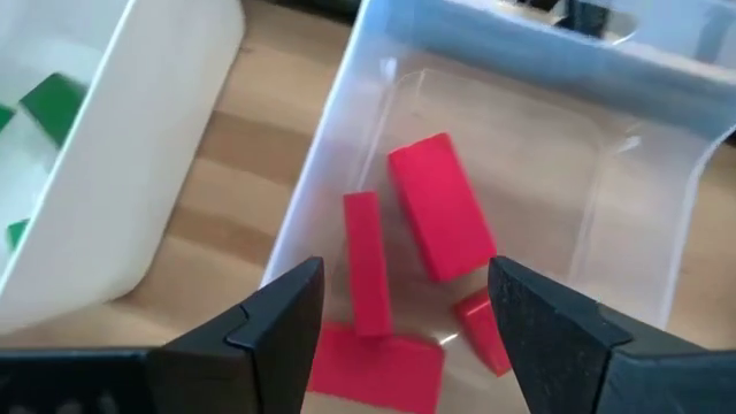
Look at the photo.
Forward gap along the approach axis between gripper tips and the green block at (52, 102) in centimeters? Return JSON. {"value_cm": 9.3}
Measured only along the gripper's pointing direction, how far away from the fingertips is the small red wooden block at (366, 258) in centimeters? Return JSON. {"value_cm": 4.5}
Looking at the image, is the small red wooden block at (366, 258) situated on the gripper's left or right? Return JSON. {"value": "left"}
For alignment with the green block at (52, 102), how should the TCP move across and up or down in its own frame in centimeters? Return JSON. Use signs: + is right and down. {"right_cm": -17.1, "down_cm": -4.0}
